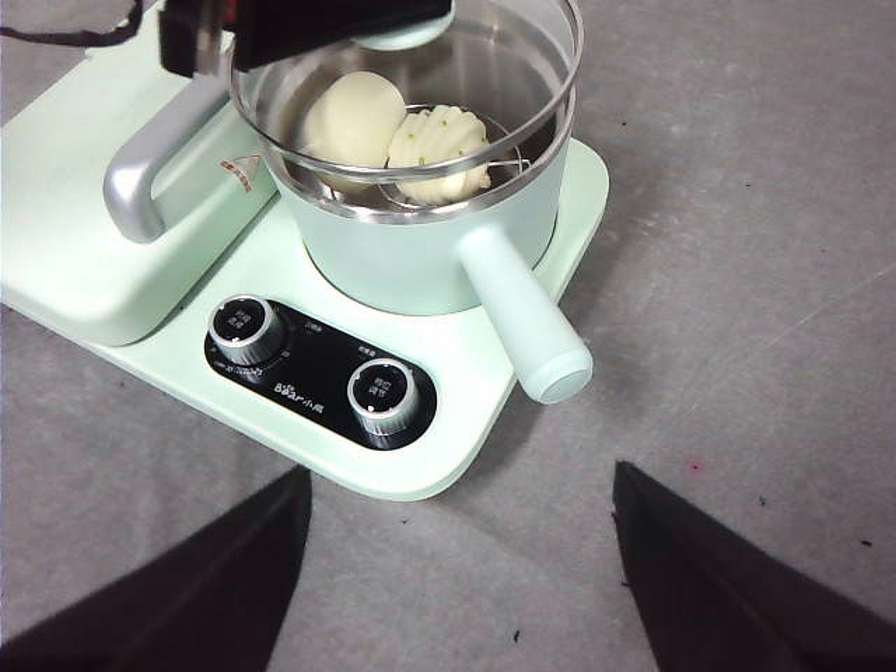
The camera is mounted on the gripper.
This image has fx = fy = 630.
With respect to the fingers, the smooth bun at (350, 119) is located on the left.
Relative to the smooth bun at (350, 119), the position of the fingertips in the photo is lower.
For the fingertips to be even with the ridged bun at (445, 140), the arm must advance 9.2 inches.
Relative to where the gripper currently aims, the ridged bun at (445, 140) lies 0.3 inches left and 1.9 inches up.
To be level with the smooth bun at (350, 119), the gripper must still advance 9.5 inches.
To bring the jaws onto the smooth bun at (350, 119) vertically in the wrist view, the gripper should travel 2.2 inches up.
